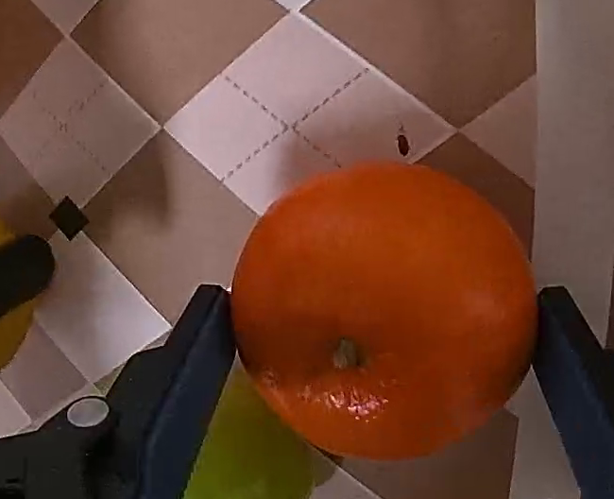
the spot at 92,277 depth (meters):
0.187
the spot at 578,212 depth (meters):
0.123
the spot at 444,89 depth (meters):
0.129
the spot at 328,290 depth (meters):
0.098
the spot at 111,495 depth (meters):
0.069
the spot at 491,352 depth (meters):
0.096
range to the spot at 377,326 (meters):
0.096
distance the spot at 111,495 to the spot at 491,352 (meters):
0.065
